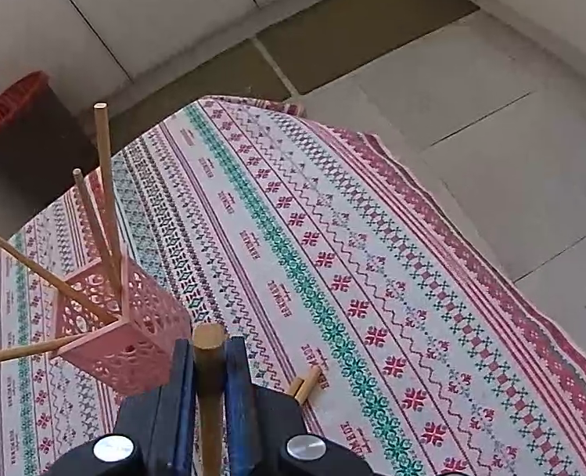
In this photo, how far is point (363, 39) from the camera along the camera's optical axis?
1.069 meters

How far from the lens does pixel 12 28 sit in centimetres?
99.9

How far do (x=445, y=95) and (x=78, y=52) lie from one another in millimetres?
915

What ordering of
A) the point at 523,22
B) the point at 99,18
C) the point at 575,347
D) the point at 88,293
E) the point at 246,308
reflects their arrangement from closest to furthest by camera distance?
the point at 575,347
the point at 88,293
the point at 246,308
the point at 523,22
the point at 99,18

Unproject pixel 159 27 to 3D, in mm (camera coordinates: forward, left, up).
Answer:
(1152, 337, 558)

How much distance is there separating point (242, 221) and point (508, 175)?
1.497 feet

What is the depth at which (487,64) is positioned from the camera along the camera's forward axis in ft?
2.824

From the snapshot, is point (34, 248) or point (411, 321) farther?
point (34, 248)

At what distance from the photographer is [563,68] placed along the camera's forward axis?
0.777 meters

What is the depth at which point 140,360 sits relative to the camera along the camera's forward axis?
0.345 metres

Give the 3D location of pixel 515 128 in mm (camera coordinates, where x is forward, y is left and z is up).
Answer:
(742, -384, 180)

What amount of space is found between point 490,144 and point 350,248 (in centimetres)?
47.4

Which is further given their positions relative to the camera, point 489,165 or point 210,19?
point 210,19

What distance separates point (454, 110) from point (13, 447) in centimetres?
84.0

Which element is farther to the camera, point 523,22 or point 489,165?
point 523,22

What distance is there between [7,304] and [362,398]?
46.8 centimetres

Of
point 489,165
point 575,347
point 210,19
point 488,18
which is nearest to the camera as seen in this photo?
point 575,347

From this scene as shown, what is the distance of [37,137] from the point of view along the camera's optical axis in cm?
96.9

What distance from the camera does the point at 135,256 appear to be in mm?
499

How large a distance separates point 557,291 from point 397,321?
0.348 metres

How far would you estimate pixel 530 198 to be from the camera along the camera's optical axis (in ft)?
2.155

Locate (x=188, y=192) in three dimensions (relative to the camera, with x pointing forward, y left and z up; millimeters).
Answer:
(526, 115, 50)

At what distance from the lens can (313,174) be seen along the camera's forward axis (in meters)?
0.470
